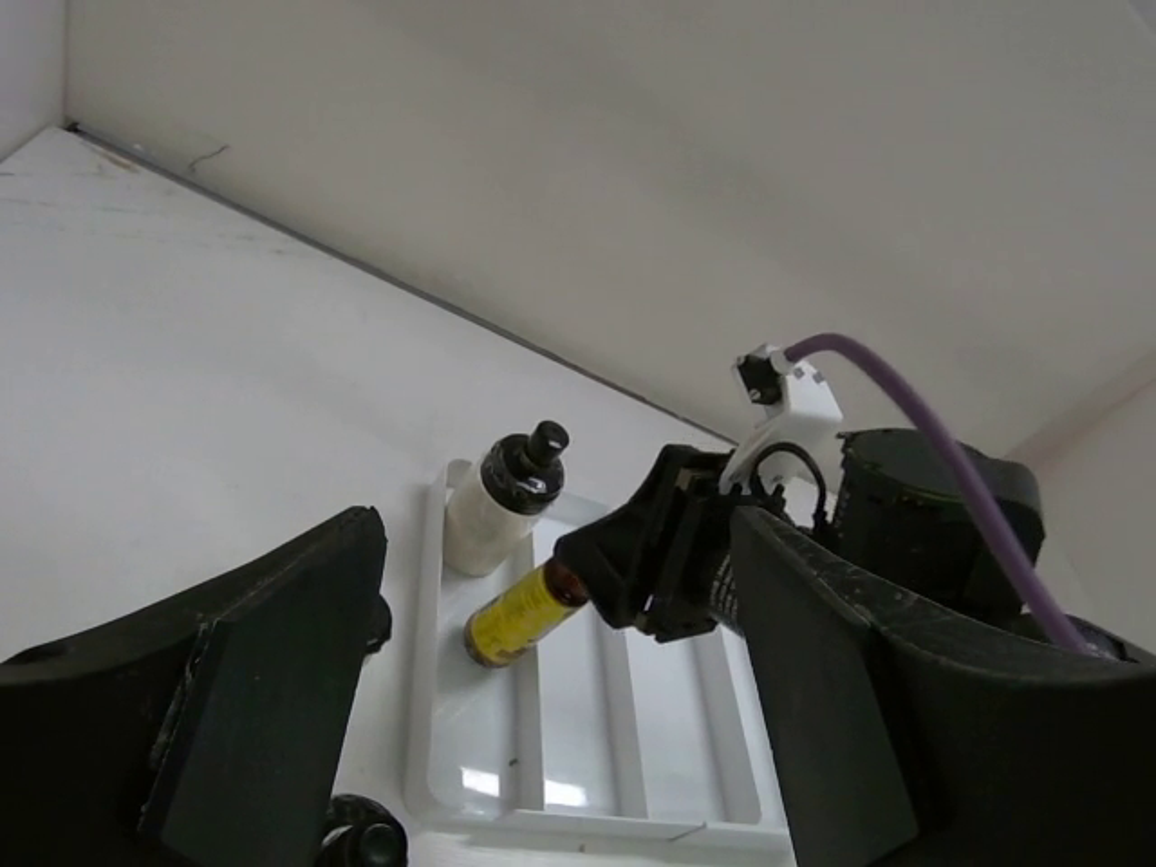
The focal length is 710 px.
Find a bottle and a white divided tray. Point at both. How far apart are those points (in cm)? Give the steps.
Bottle: at (508, 488), depth ≈ 48.2 cm
White divided tray: at (611, 732), depth ≈ 52.9 cm
Offset across the image ≈ 20.0 cm
Depth offset = 52.9 - 48.2 = 4.7 cm
Straight-line distance = √(offset across the image² + depth offset²) = √(20.0² + 4.7²) = 20.5 cm
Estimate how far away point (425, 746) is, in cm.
42.6
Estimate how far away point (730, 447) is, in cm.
89.8
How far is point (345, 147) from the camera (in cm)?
64.4
